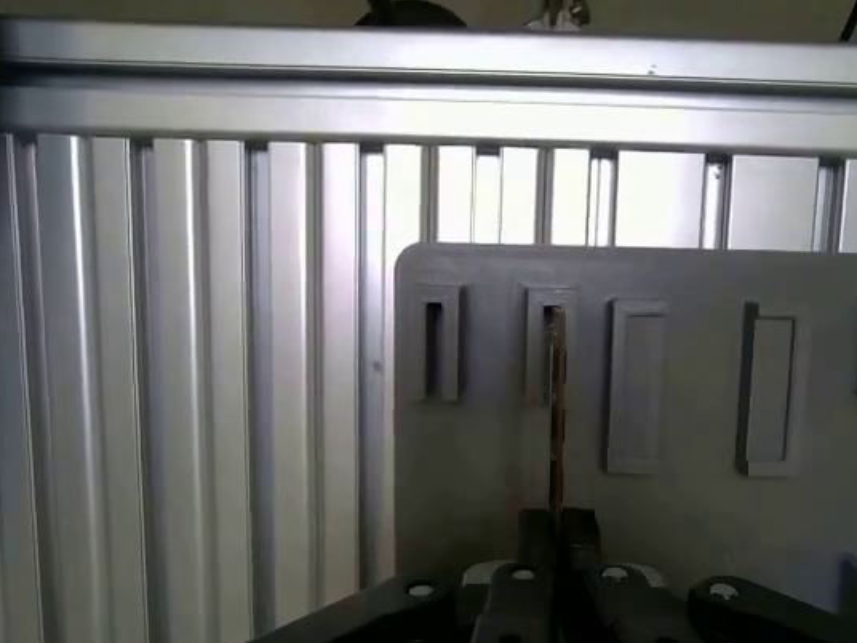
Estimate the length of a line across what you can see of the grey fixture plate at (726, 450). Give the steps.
Actual size ≈ 11.7 cm
Edge pixels: (687, 585), (697, 252)
Apparent size = sqrt((697 - 687)^2 + (585 - 252)^2) = 333 px
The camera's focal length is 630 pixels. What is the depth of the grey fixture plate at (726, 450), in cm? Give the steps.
Depth = focal length * actual size / apparent size = 630 * 11.7 / 333 = 22.1 cm
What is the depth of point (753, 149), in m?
0.216
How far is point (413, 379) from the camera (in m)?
0.212
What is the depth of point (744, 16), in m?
0.960
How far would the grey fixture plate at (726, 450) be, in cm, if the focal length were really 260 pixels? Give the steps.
Depth = focal length * actual size / apparent size = 260 * 11.7 / 333 = 9.1 cm
